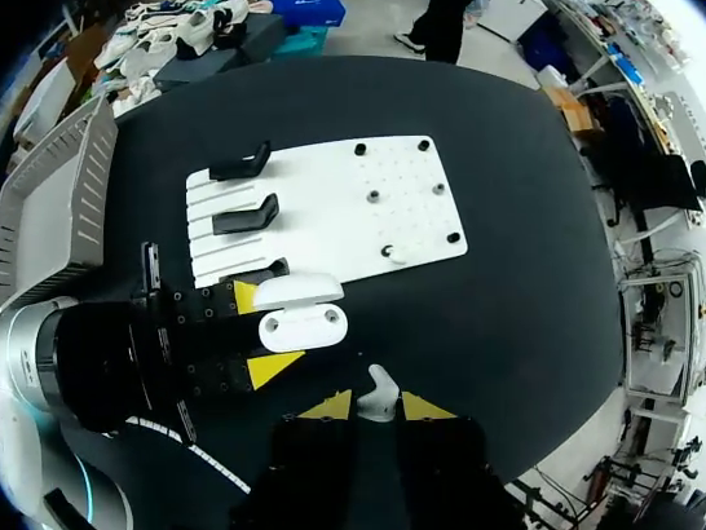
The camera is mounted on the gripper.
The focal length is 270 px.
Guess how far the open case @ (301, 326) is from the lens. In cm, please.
About 14.5 cm
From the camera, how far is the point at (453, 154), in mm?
About 326 mm
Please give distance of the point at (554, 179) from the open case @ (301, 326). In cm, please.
About 46.8 cm
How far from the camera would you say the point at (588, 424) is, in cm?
About 120.5 cm
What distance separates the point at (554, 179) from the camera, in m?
About 0.361 m
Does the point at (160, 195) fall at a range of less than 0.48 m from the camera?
Yes
